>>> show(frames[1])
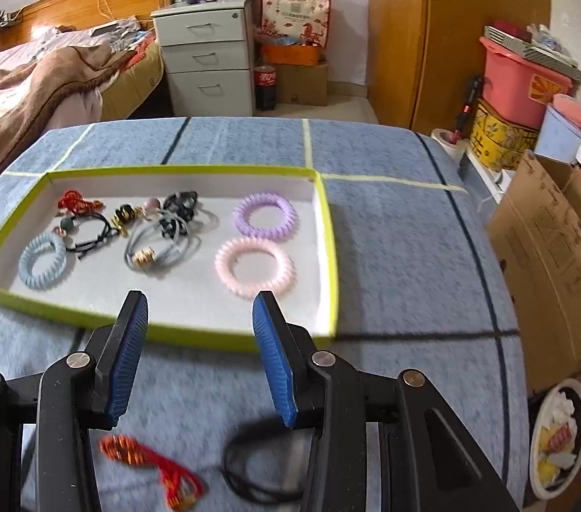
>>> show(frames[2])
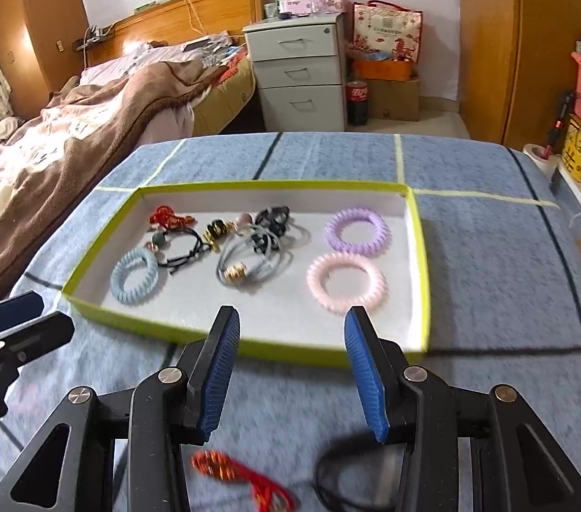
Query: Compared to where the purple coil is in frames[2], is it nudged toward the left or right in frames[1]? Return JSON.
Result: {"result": "left"}
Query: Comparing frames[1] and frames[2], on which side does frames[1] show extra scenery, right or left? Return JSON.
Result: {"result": "right"}
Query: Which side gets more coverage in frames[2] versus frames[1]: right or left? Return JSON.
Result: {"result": "left"}
